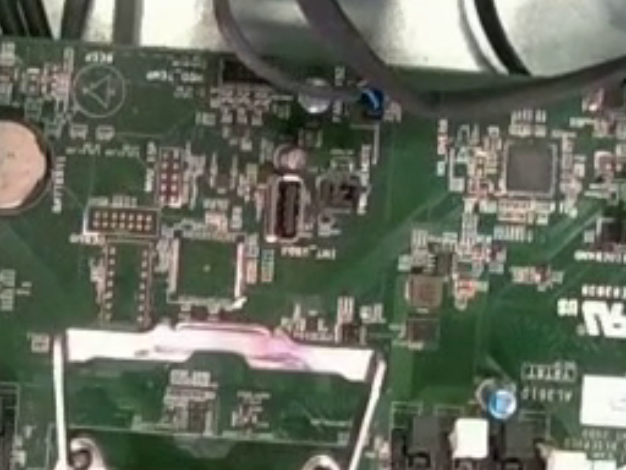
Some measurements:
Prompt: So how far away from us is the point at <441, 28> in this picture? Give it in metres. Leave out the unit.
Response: 0.245

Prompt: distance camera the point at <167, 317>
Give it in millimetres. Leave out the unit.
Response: 220

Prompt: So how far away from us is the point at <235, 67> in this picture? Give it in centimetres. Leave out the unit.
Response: 22.0

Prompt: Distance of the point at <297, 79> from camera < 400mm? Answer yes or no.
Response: Yes

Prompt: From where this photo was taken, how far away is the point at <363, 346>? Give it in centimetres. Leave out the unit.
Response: 23.1

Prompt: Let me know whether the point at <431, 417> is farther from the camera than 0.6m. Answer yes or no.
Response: No

